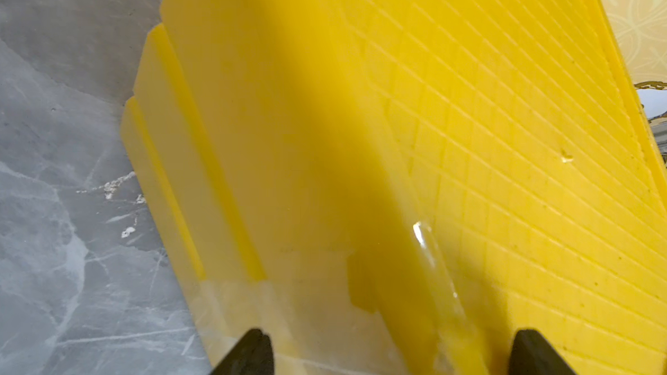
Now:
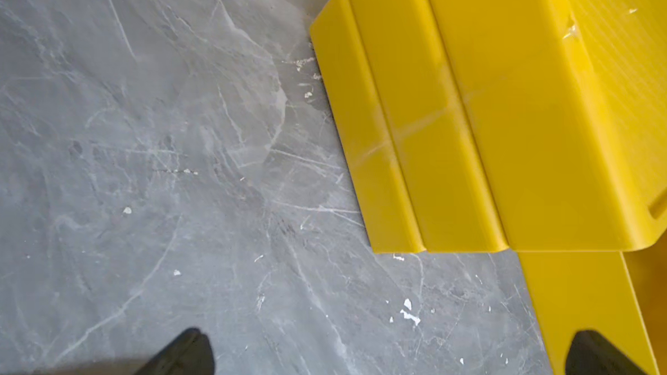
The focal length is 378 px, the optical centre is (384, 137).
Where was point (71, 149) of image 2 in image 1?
out of view
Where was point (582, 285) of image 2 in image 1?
out of view
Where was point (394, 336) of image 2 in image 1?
out of view
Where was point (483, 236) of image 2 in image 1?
out of view
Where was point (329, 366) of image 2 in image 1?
out of view
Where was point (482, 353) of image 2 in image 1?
out of view
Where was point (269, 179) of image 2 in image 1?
out of view
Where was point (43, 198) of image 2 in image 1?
out of view
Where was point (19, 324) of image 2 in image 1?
out of view
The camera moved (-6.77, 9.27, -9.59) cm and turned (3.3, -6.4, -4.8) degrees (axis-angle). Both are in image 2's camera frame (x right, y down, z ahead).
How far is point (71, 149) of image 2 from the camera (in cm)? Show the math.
Same point in image 1: out of view, so can't triangulate
Estimated depth: about 24.0 cm
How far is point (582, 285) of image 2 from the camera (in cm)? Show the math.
Same point in image 1: out of view, so can't triangulate
Estimated depth: about 18.9 cm
